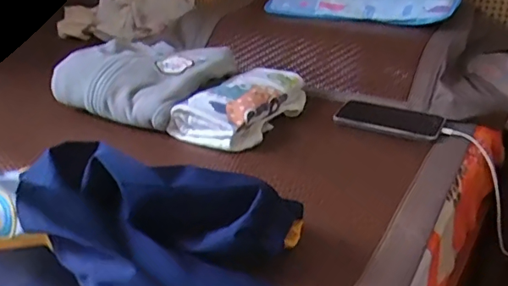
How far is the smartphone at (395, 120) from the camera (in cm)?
79.1
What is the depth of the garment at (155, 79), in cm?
84.4
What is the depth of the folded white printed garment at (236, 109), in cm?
80.1
